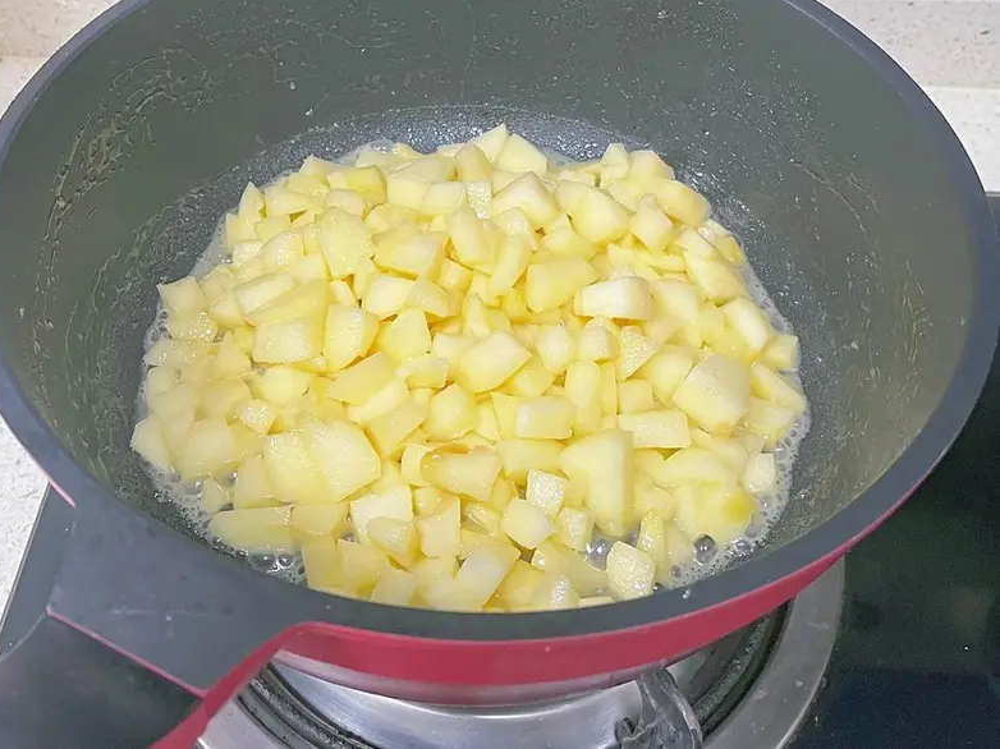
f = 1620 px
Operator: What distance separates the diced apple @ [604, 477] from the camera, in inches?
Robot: The depth is 17.5 inches.
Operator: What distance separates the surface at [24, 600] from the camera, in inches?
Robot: The depth is 17.4 inches.
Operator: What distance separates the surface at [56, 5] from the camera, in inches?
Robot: The depth is 23.0 inches.
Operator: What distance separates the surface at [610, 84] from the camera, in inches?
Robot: The depth is 20.7 inches.
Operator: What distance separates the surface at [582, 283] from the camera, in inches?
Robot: The depth is 19.5 inches.
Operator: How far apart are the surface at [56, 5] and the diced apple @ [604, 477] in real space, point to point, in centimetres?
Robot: My estimate is 27.8 centimetres.
